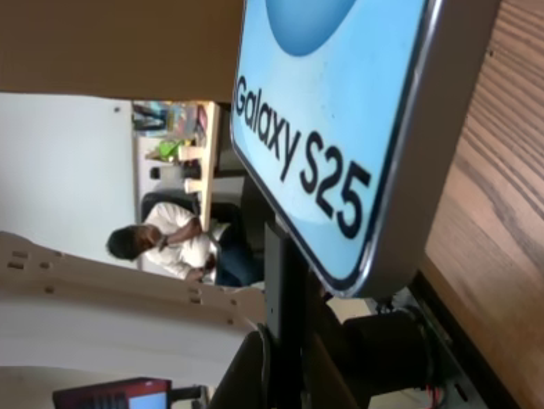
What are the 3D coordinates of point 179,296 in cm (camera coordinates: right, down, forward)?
(-5.9, 5.8, 29.1)

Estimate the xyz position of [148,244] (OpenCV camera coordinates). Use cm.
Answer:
(-71.4, 23.1, 264.3)

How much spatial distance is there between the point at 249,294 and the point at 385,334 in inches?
4.58

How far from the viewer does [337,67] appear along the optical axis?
0.187 ft

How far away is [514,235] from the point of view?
0.311 m

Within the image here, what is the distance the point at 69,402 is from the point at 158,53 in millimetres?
1558

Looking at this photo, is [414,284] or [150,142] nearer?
[414,284]

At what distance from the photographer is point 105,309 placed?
255 mm

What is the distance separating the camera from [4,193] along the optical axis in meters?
2.590

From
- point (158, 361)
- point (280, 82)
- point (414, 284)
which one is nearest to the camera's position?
point (280, 82)

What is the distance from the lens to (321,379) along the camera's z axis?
0.071 m

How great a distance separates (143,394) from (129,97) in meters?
1.470

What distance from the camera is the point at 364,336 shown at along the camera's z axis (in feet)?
1.158

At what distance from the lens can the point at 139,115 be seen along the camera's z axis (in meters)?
2.340

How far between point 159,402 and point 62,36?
1.625 m

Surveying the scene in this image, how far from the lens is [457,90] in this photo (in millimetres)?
44

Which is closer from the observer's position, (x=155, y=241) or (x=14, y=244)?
(x=14, y=244)

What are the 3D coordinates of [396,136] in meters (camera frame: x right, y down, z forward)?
(0.013, -0.007, 0.045)

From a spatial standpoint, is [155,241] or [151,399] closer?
[151,399]

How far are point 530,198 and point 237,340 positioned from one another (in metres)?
0.216

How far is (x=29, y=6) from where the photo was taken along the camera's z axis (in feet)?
2.019

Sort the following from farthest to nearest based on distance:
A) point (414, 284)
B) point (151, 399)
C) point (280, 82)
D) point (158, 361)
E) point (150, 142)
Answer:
point (150, 142)
point (151, 399)
point (414, 284)
point (158, 361)
point (280, 82)

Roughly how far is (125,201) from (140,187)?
141 mm
